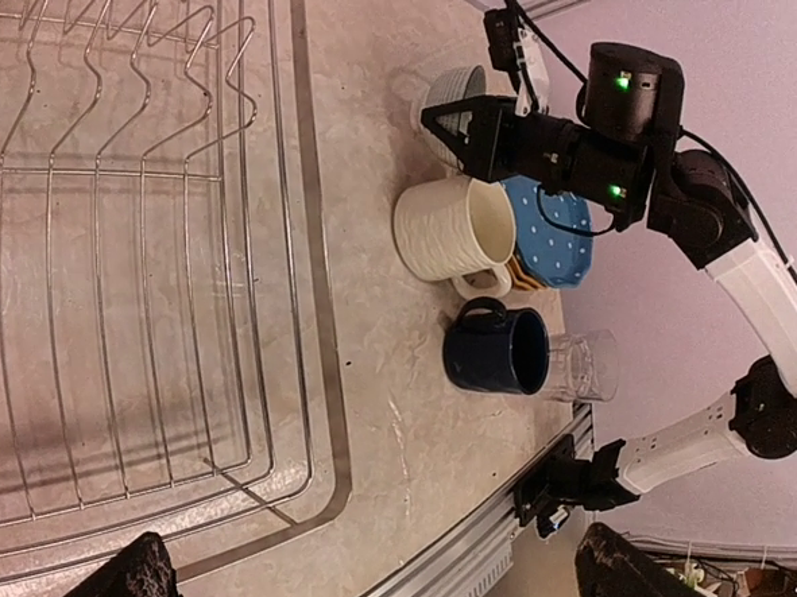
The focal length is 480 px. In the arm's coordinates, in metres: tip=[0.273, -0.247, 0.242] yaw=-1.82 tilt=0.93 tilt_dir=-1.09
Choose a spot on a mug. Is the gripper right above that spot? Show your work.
Mug: pixel (453, 223)
Spot straight below the gripper: (105, 440)
Error right in the picture ≈ 0.265 m
Error up in the picture ≈ 0.172 m
Picture right, in the arm's axes = (cos(yaw), sin(yaw)) = (cos(-1.82), sin(-1.82)) = (-0.247, -0.969)
Picture up, in the arm's axes = (-sin(yaw), cos(yaw)) = (0.969, -0.247)
Move = error right * picture right + error up * picture up = 0.265 * (-0.247, -0.969) + 0.172 * (0.969, -0.247) = (0.101, -0.299) m
Target = tip + move = (0.273, -0.247) + (0.101, -0.299) = (0.374, -0.546) m
Length of the move = sqrt(0.101^2 + (-0.299)^2) = 0.316 m
Lined up (within 0.02 m)? 0.316 >= 0.02, so no
